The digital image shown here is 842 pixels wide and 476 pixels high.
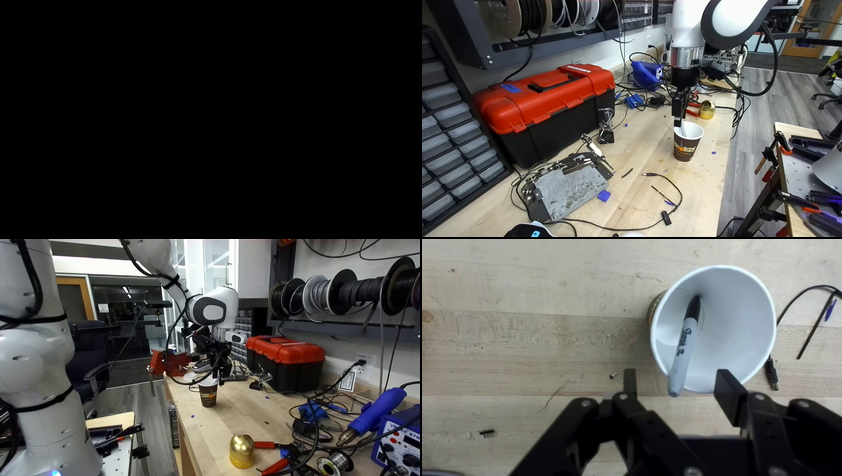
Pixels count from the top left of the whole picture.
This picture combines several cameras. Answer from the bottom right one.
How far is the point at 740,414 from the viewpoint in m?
0.13

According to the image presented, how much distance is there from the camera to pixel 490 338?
0.828ft

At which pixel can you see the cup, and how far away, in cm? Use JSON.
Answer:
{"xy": [745, 321], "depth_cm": 18.9}

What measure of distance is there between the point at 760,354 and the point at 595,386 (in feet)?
0.58

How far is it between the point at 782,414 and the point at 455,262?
29.2cm

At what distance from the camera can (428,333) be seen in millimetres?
244

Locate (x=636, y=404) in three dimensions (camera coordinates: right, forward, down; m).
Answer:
(0.001, 0.116, 0.022)

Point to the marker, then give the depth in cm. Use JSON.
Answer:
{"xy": [684, 344], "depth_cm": 18.2}

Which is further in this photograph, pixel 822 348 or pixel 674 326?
pixel 822 348

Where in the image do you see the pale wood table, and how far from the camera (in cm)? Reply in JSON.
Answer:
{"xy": [520, 367], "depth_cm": 26.4}

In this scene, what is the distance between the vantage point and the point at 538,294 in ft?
0.81

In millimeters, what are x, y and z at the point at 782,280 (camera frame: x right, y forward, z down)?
(167, 270, -87)

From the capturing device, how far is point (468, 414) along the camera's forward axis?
10.70 inches

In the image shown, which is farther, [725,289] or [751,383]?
[751,383]

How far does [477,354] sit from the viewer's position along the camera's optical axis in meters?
0.26

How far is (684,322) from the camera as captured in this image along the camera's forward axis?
0.21m

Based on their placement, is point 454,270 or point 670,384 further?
point 454,270

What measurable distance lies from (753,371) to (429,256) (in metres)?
0.30

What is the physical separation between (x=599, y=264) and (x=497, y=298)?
0.11 m

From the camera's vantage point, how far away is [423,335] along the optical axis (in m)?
0.24
